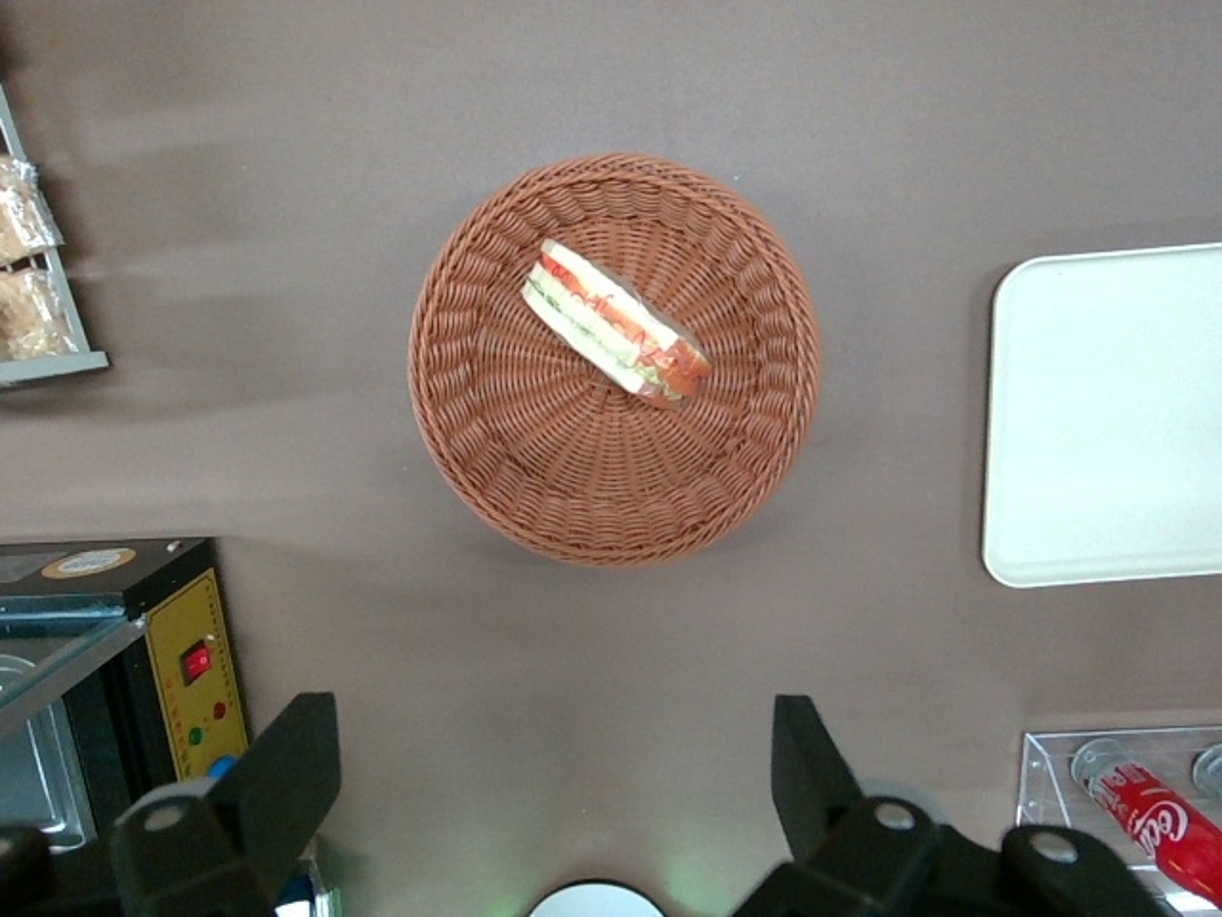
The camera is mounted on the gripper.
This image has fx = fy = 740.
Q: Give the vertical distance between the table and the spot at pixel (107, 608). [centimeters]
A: 12.3cm
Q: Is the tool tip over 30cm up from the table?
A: yes
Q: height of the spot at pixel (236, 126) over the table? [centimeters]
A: 0.0cm
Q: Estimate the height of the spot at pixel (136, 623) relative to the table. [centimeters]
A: 11.7cm
